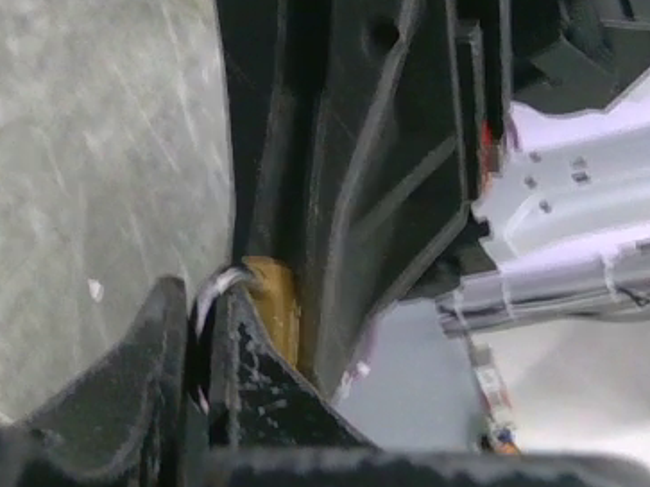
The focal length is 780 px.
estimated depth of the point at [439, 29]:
18.6 centimetres
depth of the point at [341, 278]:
17.6 centimetres
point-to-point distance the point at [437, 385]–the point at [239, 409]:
78.3 centimetres
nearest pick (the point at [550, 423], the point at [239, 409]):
the point at [239, 409]
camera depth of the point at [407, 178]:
19.5 centimetres
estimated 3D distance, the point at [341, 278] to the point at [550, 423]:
114.5 centimetres
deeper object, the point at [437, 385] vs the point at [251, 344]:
the point at [437, 385]
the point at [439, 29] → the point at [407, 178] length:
3.7 centimetres
